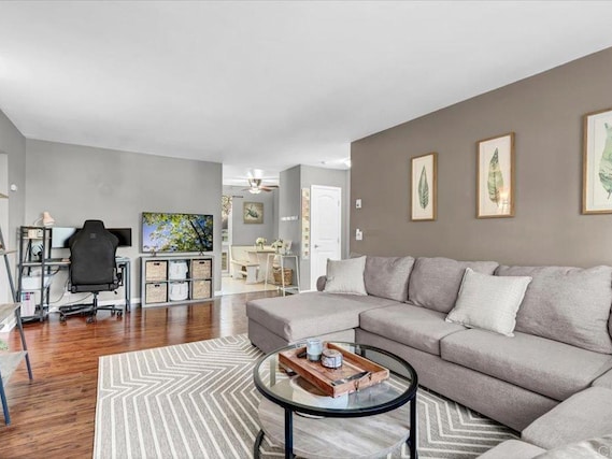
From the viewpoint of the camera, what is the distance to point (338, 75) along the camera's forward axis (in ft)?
9.03

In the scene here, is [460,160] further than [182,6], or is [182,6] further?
[460,160]

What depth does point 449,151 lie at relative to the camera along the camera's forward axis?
3401 mm

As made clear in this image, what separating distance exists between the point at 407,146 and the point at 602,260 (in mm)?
2129

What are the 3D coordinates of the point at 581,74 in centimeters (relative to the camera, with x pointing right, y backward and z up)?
(199, -245, 112)

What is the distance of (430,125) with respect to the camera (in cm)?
359

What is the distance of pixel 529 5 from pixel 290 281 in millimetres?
5499

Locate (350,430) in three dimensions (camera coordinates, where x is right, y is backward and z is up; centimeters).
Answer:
(21, -163, -96)

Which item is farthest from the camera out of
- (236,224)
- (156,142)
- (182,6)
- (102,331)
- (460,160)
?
(236,224)

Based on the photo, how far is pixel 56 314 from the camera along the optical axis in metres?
4.77

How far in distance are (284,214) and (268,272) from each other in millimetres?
1454

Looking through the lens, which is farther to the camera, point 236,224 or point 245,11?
point 236,224

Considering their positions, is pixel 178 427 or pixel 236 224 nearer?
pixel 178 427

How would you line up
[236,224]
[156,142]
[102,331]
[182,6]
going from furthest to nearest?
1. [236,224]
2. [156,142]
3. [102,331]
4. [182,6]

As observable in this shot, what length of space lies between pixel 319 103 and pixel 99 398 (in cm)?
302

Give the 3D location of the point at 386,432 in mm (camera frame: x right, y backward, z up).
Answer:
(383, -1615, -962)

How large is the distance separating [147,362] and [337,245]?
4366mm

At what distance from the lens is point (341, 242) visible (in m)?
6.87

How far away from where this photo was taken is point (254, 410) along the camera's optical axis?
218 centimetres

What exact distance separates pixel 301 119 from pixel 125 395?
3023 millimetres

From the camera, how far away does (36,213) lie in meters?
4.77

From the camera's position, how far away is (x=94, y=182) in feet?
16.9

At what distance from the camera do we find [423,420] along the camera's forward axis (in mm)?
2047
